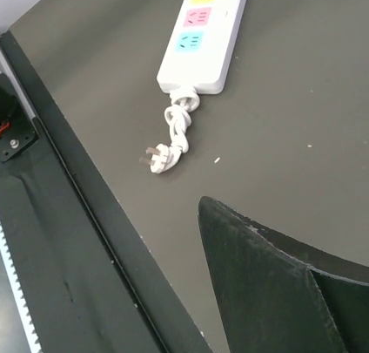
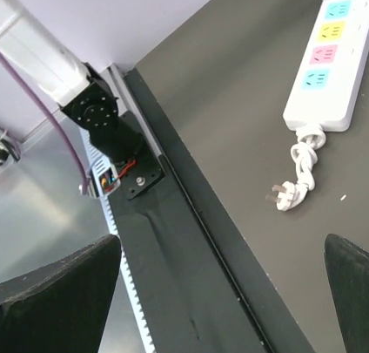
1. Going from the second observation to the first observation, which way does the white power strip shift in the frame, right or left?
left
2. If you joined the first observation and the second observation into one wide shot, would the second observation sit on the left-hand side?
yes
